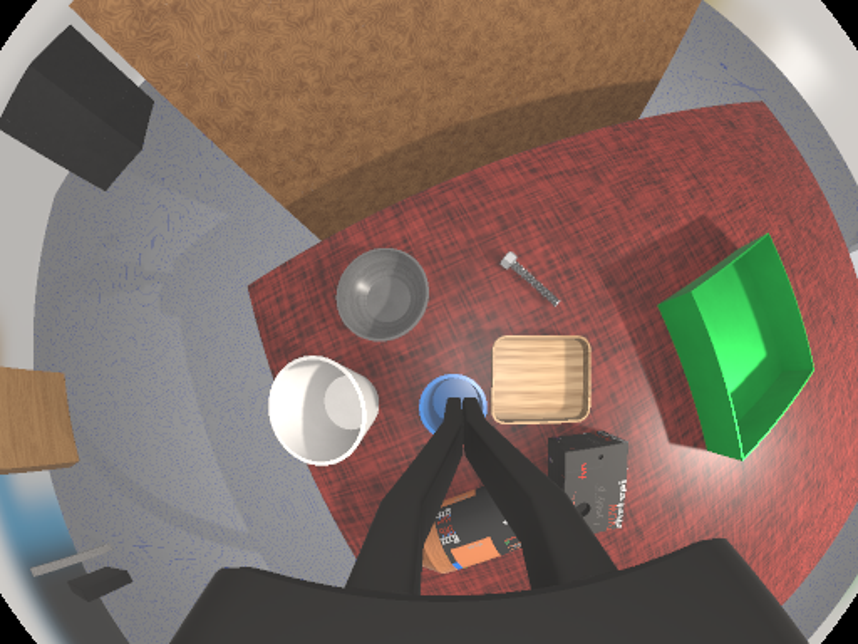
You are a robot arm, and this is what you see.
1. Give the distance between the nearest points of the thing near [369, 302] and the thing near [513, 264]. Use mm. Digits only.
75
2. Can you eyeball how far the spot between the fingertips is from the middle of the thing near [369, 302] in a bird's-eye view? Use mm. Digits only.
119
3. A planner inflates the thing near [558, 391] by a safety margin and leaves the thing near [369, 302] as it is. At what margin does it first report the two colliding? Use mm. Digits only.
68
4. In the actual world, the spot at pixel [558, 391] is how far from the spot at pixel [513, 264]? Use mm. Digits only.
130
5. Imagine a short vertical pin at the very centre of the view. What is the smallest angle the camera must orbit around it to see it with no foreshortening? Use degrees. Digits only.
79
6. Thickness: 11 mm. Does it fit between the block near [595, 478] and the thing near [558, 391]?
yes
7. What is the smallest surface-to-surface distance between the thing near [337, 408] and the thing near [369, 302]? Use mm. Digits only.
31
